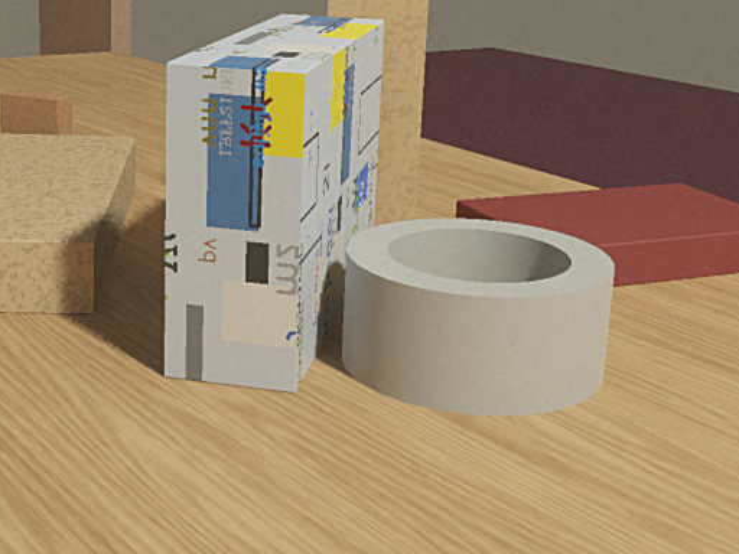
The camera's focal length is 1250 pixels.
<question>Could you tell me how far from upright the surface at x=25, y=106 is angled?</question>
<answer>about 0°</answer>
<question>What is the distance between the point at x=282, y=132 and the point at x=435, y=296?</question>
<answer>about 3.3 in</answer>
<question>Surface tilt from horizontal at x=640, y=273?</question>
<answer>about 90°</answer>
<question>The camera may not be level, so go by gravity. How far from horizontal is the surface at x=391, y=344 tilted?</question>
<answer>about 90°</answer>
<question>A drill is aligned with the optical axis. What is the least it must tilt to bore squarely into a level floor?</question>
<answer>about 72°</answer>
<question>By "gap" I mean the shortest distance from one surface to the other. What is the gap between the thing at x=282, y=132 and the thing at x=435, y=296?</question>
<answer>about 0.4 in</answer>
